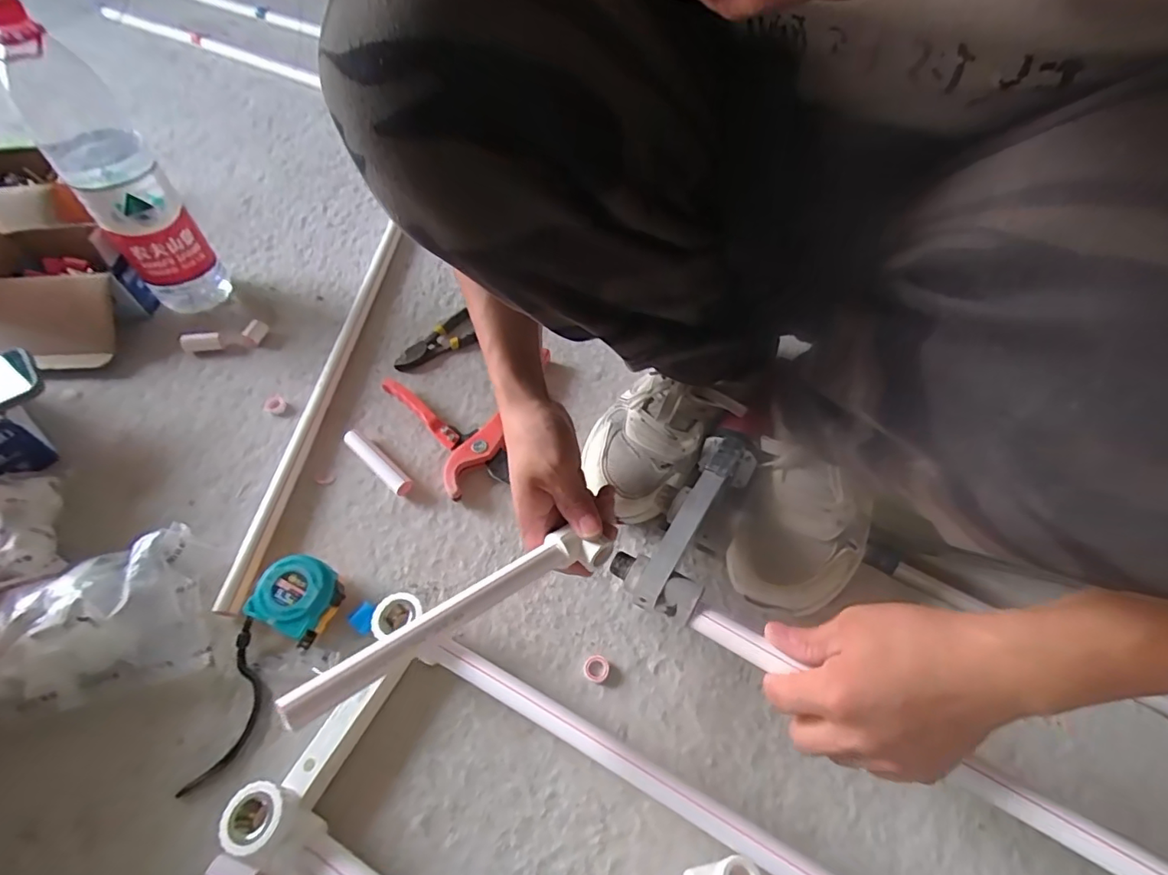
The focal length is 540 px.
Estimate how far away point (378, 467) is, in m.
0.544
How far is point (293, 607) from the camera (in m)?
0.448
